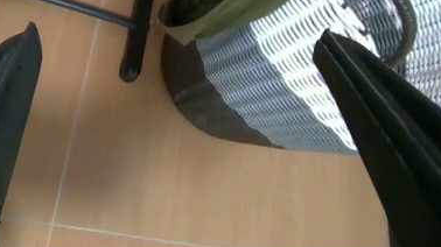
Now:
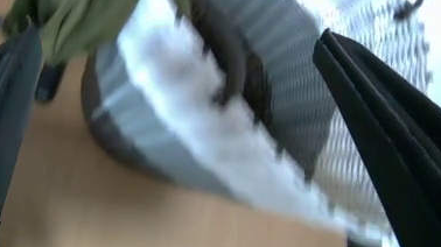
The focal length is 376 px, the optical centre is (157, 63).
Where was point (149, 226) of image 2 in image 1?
[230, 186]
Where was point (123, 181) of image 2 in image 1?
[204, 148]
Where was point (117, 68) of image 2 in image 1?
[238, 49]
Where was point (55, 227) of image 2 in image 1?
[154, 193]
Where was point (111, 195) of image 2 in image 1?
[196, 161]
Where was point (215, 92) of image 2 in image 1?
hidden
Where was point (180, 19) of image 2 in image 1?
[347, 6]
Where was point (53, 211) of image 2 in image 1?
[150, 179]
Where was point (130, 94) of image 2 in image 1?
[253, 70]
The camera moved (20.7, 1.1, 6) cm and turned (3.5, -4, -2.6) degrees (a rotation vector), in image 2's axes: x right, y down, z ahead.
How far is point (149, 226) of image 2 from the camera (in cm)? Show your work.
In image 1: (230, 186)
Lens distortion: small
Without the rotation = (230, 186) rotated by (-3.5, 4, 2.6) degrees = (253, 218)
Disparity in x = 253 − 149 = 104 px
Pixels from centre = 253 − 157 = 96 px
Depth = (focal length × move right − pixels from centre × move ahead) / disparity = (376 × 20.7 − 96 × 6) / 104 = (7783.2 − 576) / 104 = 7207.2 / 104 = 69.3 cm
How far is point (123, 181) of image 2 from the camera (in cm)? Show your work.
In image 1: (204, 148)
Lens distortion: small
Without the rotation = (204, 148) rotated by (-3.5, 4, 2.6) degrees = (227, 176)
Disparity in x = 227 − 123 = 104 px
Pixels from centre = 227 − 157 = 70 px
Depth = (focal length × move right − pixels from centre × move ahead) / disparity = (376 × 20.7 − 70 × 6) / 104 = (7783.2 − 420) / 104 = 7363.2 / 104 = 70.8 cm
